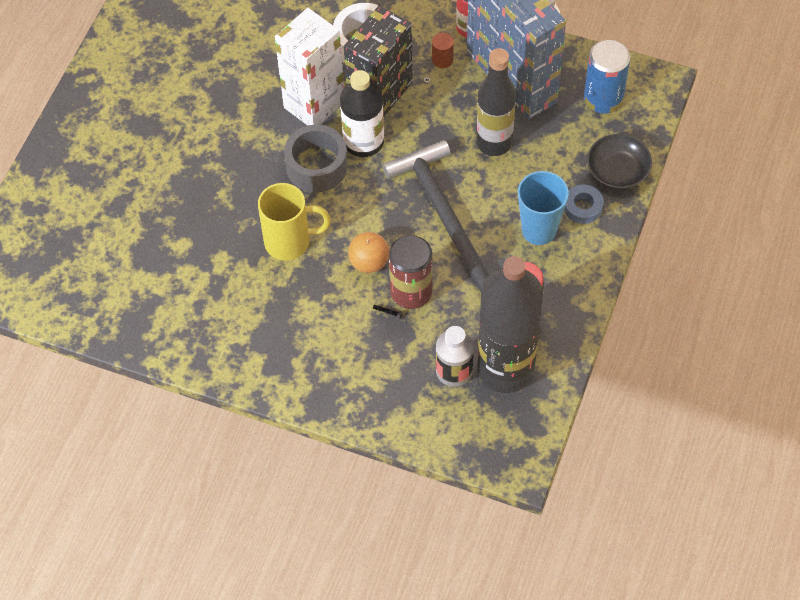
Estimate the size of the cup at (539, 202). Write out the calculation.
Real span ≈ 11.9 cm
Edge pixels: (527, 240), (549, 172)
Span in pixels = √((549 − 527)² + (240 − 172)²) = 71 px
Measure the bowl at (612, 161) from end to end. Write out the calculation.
Real span ≈ 10.4 cm
Edge pixels: (587, 161), (651, 161)
Span in pixels = 651 − 587 = 64 px
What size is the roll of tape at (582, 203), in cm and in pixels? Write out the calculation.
Real span ≈ 5.8 cm
Edge pixels: (567, 200), (602, 208)
Span in pixels = √((602 − 567)² + (208 − 200)²) = 36 px
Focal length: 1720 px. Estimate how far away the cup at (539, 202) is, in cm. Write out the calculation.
Depth = focal length × real span ÷ span in pixels = 1720 × 11.9 ÷ 71 = 288.3 cm
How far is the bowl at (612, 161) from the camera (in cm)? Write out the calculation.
Depth = focal length × real span ÷ span in pixels = 1720 × 10.4 ÷ 64 = 279.5 cm
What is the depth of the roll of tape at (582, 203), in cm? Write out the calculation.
Depth = focal length × real span ÷ span in pixels = 1720 × 5.8 ÷ 36 = 277.1 cm
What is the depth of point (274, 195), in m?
2.70
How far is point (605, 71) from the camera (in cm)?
276.8
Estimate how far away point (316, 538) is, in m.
3.42
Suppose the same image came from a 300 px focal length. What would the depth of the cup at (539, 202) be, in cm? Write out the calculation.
Depth = focal length × real span ÷ span in pixels = 300 × 11.9 ÷ 71 = 50.3 cm
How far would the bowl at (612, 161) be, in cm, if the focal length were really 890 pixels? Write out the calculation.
Depth = focal length × real span ÷ span in pixels = 890 × 10.4 ÷ 64 = 144.6 cm
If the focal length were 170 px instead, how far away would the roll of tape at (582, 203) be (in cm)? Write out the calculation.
Depth = focal length × real span ÷ span in pixels = 170 × 5.8 ÷ 36 = 27.4 cm
